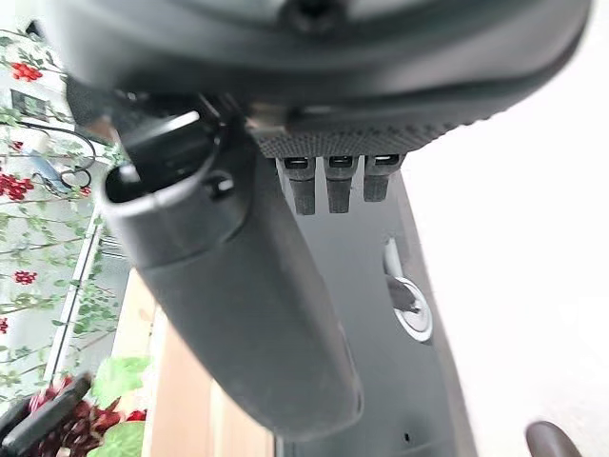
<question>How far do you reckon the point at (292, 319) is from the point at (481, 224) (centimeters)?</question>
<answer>64.2</answer>
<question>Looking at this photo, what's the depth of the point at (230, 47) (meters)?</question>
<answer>0.044</answer>
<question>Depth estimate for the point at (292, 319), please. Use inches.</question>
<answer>2.7</answer>
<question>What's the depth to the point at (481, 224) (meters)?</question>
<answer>0.597</answer>
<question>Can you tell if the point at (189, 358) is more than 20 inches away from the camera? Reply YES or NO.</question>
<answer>NO.</answer>
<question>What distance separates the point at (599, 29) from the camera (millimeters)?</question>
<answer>488</answer>
